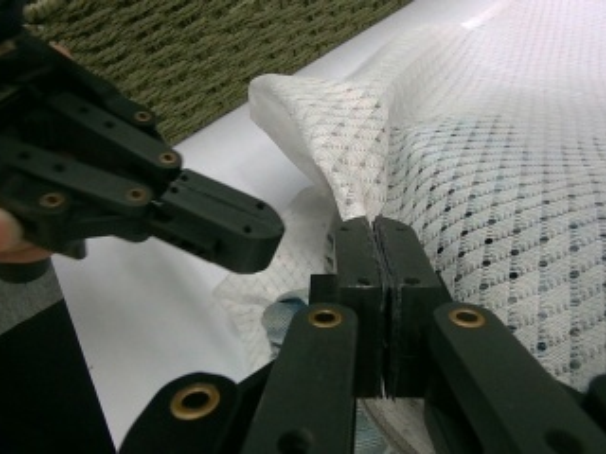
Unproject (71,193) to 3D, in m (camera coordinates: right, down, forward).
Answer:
(-0.069, -0.010, 0.128)

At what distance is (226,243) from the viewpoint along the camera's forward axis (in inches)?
5.80

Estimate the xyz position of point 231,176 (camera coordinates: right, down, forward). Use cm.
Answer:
(-5.0, -3.6, 29.9)

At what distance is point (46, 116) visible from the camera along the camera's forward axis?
0.148 metres

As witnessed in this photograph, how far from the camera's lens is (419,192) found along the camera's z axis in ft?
0.530

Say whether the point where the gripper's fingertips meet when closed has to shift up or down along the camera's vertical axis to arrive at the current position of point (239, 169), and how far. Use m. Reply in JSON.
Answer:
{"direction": "up", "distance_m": 0.048}

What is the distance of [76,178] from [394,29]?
0.322 metres

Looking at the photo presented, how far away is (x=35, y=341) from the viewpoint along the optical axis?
0.368 metres

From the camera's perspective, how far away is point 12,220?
0.126 metres

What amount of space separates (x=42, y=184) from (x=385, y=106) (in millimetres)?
130

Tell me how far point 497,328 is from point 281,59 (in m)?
0.324

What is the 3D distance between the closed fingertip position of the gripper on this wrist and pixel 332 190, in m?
0.032

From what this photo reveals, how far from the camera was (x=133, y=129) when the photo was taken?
152 mm

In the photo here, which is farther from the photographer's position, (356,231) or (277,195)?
(277,195)

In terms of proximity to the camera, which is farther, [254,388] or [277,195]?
[277,195]

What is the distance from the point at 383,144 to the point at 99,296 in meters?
0.200

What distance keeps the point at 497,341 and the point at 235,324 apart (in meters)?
0.177

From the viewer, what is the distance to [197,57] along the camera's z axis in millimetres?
309

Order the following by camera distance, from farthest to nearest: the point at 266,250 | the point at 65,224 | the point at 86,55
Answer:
the point at 86,55 > the point at 266,250 > the point at 65,224

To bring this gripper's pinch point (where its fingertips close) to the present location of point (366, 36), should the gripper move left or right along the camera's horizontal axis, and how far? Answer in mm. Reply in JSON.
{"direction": "right", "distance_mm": 40}

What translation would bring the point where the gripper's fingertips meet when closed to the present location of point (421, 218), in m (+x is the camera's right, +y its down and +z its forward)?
(0.028, -0.010, 0.043)

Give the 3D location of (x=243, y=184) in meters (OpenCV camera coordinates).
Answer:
(-0.041, -0.030, 0.291)

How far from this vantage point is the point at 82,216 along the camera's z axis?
12.9 cm

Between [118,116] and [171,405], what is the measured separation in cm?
12.9

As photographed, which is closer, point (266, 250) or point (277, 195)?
point (266, 250)

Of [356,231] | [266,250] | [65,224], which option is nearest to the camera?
[356,231]

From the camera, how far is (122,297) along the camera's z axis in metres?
0.257
